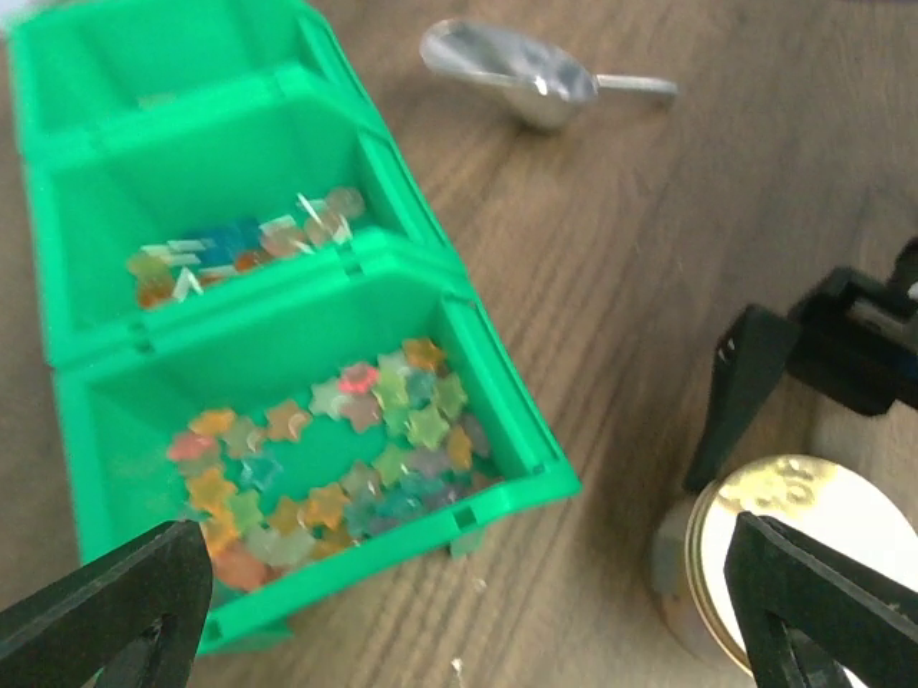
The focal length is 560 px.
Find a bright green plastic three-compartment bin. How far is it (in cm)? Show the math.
Location: (169, 115)
Endpoints: (54, 378), (422, 197)
Apparent size = √((422 − 54)² + (378 − 197)²) = 410 px
Real size ≈ 19.2 cm
Depth = focal length × real size / apparent size = 560 × 19.2 / 410 = 26.2 cm
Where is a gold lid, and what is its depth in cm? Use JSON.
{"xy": [808, 493], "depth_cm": 20.7}
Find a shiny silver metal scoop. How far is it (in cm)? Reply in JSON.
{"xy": [542, 85], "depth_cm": 33.6}
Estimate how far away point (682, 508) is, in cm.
24.1
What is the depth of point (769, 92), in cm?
40.4
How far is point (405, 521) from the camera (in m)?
0.26
